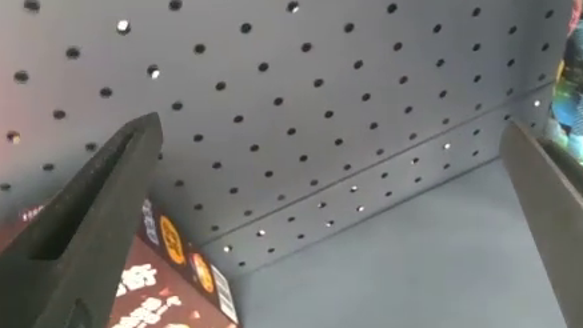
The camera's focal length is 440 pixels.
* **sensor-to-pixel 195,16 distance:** 20 centimeters.
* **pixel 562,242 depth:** 10 centimeters.
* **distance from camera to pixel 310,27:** 22 centimeters.
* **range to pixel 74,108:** 21 centimeters.
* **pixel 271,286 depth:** 34 centimeters.
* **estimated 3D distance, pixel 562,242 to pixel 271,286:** 26 centimeters.
